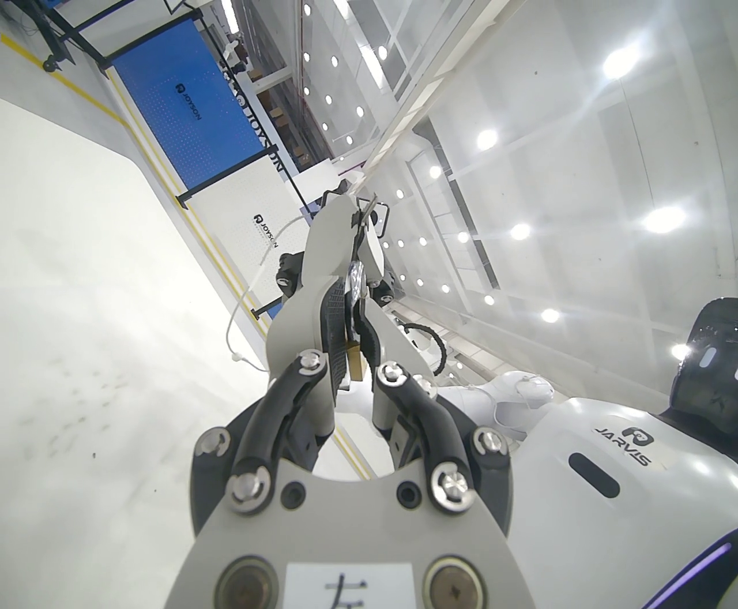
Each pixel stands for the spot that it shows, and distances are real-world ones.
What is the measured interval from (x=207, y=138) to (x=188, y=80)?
56.5 cm

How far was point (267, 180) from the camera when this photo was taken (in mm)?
2976

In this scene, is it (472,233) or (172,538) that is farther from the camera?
(472,233)

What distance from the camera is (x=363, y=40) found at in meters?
4.752

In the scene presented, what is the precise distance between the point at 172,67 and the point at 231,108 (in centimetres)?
68.0

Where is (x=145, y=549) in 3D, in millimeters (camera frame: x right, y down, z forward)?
(-177, 202, 208)

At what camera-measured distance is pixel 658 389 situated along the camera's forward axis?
3.645 meters

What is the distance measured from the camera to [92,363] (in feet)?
0.818

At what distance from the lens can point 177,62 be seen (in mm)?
2545

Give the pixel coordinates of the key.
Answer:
[367, 206]

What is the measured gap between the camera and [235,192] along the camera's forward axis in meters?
2.954

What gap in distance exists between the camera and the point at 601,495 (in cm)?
31.1

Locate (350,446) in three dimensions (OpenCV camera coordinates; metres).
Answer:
(-0.120, 2.154, 4.161)

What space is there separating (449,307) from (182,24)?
22.633 ft

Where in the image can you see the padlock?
[354, 363]

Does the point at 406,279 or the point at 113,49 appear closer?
the point at 113,49

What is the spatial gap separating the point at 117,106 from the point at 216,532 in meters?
3.838

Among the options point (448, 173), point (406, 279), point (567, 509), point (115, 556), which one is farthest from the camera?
point (406, 279)

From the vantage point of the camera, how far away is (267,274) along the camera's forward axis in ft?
10.608
